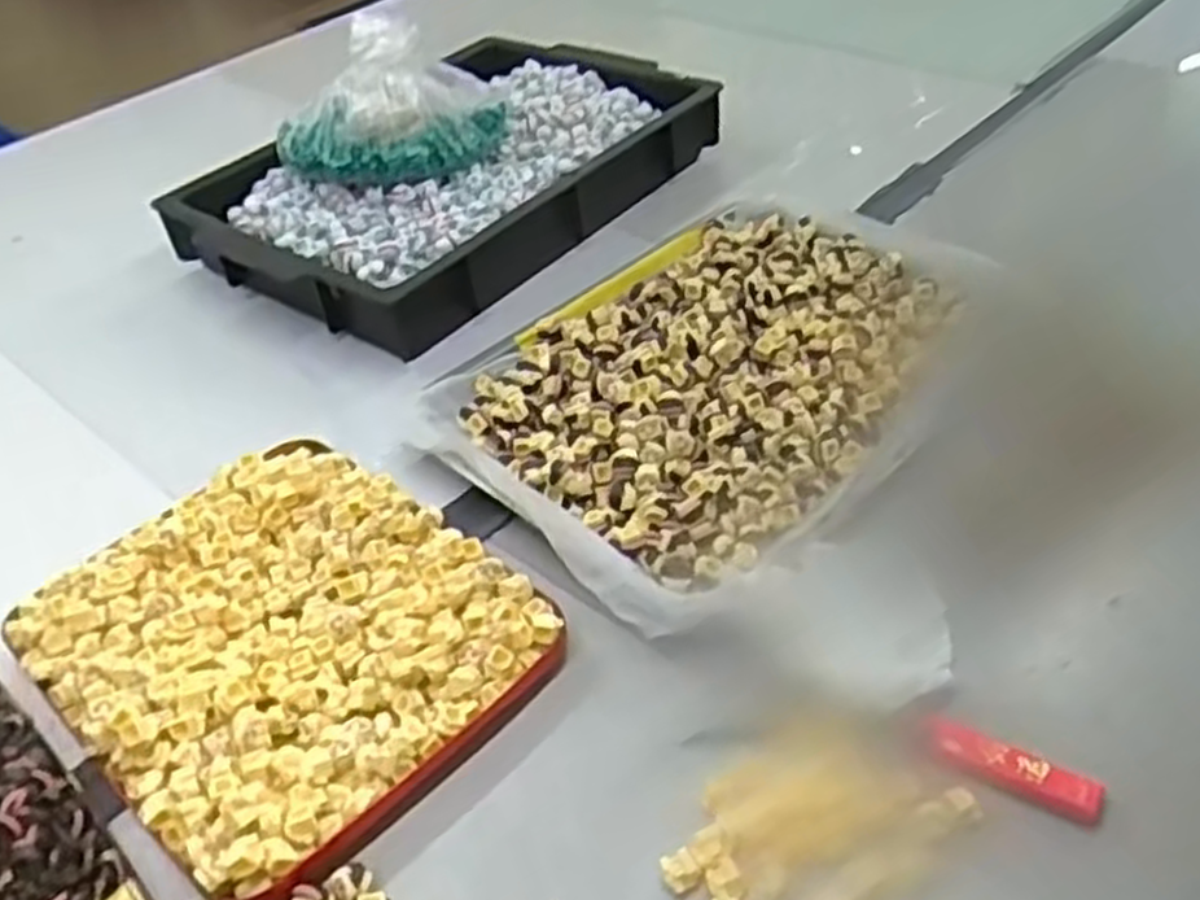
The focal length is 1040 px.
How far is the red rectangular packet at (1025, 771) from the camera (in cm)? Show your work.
Edge pixels: (923, 732), (1103, 808)
Physical span ~ 8.2 cm
Span in the image = sqrt((1103 - 923)**2 + (808 - 732)**2) = 195 px
Distance from the camera = focal length * physical span / span in the image = 1040 * 8.2 / 195 = 43.7 cm
